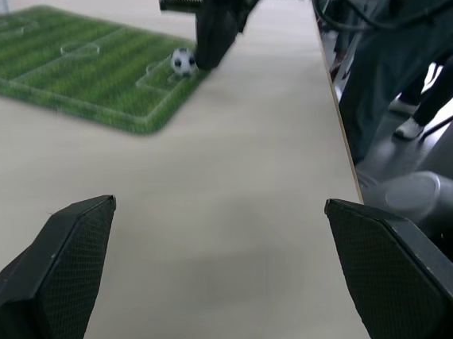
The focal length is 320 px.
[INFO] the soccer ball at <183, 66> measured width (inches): 0.8
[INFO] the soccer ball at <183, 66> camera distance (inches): 10.3
